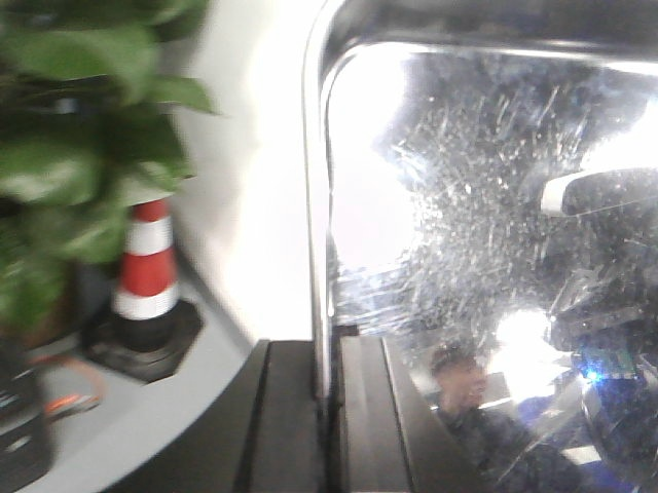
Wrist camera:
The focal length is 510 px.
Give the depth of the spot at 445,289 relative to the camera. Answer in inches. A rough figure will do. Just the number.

7

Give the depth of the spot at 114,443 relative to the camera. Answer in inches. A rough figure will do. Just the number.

37

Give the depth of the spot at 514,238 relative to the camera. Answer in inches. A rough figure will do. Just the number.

7

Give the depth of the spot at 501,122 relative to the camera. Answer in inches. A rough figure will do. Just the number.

7

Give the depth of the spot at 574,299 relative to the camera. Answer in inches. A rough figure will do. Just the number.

7

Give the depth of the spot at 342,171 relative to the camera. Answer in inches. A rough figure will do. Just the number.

6

